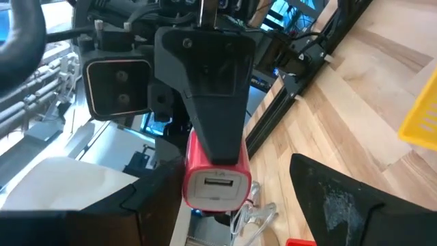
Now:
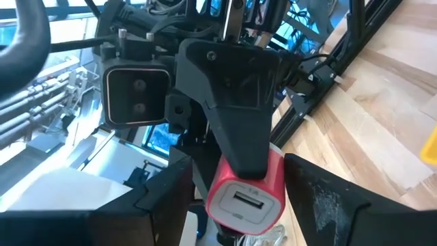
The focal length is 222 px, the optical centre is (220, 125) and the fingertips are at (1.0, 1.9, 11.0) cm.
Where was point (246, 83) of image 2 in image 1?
[224, 69]
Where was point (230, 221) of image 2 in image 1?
[208, 205]
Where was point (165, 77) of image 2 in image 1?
[146, 67]
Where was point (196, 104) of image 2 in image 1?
[177, 92]
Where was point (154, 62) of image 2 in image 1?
[134, 52]
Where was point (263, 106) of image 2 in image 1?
[239, 93]
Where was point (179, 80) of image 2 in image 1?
[157, 70]
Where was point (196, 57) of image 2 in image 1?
[172, 46]
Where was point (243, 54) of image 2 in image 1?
[219, 40]
